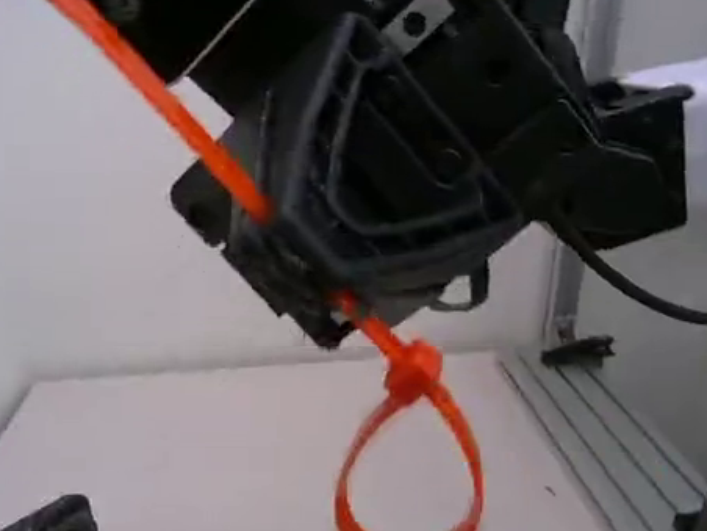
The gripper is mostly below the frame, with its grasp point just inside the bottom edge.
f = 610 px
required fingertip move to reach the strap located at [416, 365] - Right 0.003 m, then up 0.019 m, then forward 0.015 m
